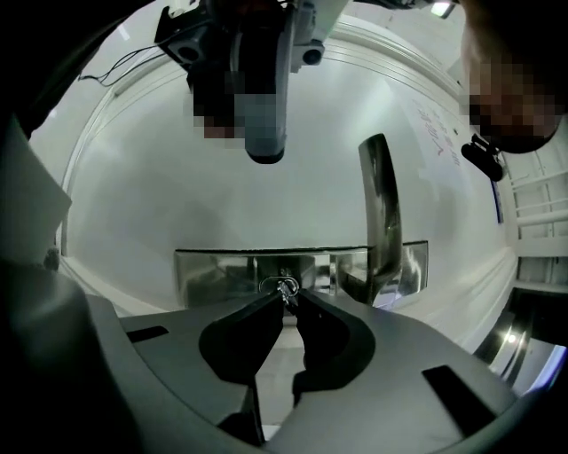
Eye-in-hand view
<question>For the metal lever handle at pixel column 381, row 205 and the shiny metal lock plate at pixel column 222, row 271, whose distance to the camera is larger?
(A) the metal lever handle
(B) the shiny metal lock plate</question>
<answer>B</answer>
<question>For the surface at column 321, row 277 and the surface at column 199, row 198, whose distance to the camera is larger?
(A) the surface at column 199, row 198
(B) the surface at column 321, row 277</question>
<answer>A</answer>
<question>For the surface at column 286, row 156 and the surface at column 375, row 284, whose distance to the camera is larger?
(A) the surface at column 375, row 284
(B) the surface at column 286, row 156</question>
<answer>B</answer>
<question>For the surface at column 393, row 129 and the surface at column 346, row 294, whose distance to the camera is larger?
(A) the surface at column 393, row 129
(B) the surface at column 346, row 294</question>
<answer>A</answer>
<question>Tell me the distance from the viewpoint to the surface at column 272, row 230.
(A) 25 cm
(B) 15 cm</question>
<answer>B</answer>
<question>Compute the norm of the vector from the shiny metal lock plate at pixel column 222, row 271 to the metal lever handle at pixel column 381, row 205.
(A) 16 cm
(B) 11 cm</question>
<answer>A</answer>
